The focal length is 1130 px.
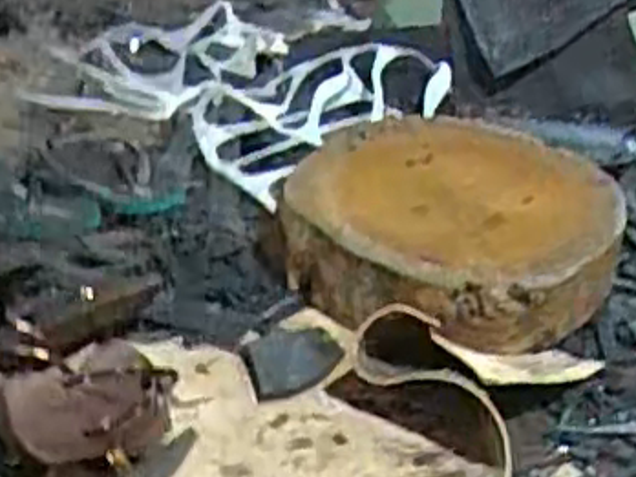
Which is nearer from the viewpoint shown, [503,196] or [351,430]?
[351,430]

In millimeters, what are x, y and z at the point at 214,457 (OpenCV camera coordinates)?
(-85, 182, 950)

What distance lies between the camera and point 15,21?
7.455 feet

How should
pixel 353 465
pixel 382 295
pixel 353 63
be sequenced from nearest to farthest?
pixel 353 465
pixel 382 295
pixel 353 63

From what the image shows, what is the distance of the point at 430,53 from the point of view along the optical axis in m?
1.568

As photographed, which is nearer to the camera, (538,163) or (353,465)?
(353,465)

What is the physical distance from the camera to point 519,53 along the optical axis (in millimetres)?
1521

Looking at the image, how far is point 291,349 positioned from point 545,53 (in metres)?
0.637

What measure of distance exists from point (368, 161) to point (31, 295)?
0.395 meters

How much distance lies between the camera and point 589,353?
1.064m

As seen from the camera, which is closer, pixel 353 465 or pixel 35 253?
pixel 353 465

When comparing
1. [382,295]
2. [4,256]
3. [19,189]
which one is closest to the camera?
[382,295]

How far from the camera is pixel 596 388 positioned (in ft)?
3.348

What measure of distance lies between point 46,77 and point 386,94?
581 mm

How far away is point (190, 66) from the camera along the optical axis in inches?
69.89

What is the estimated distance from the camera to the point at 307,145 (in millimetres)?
1400

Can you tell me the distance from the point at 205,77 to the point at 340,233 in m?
0.691

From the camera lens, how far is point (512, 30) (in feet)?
4.969

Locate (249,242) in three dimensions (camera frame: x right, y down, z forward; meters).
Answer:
(-0.070, 0.004, 1.181)

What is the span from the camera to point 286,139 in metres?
1.419

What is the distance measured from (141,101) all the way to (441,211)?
24.95 inches

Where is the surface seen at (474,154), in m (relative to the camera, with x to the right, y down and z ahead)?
(0.181, -0.098, 1.299)

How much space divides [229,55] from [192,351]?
2.887 feet
